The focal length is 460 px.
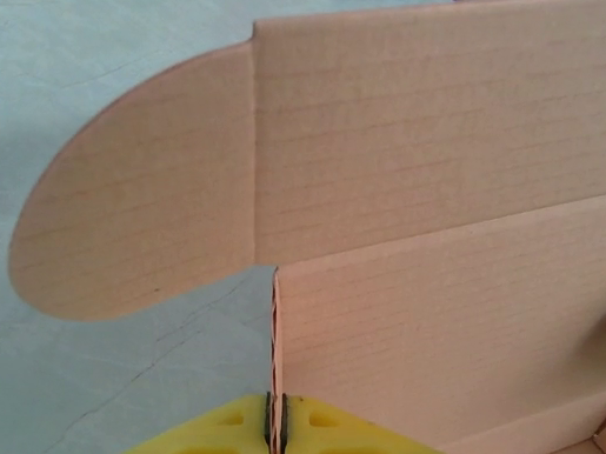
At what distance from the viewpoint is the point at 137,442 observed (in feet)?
0.53

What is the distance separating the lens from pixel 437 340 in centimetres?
9.9

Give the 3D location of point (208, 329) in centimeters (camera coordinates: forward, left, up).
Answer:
(20.0, 4.2, -4.5)

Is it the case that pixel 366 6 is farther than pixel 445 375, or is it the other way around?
pixel 366 6

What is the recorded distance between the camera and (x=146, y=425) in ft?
0.55

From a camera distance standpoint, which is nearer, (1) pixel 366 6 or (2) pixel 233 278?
(2) pixel 233 278

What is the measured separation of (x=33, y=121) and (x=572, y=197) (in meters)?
0.23

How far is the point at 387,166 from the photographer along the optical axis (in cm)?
6.9

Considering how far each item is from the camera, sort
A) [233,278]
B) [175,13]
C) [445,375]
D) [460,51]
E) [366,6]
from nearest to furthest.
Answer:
[460,51] < [445,375] < [233,278] < [175,13] < [366,6]

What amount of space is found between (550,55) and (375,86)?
1.05 inches

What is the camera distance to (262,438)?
7.0cm

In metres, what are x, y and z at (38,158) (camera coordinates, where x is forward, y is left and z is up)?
(0.212, 0.125, 0.033)

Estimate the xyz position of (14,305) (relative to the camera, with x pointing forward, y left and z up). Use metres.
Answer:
(0.171, 0.112, -0.030)

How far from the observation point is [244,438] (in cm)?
7.0

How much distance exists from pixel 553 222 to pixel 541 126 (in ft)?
0.07

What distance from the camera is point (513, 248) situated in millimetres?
89

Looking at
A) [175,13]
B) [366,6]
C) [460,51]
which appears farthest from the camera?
[366,6]

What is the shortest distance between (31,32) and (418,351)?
0.28 meters

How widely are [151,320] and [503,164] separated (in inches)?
6.21

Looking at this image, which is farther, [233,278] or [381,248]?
[233,278]

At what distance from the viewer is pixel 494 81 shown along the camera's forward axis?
0.07 meters

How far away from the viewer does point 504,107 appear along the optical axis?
7.0cm

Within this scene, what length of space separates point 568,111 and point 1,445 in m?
0.18
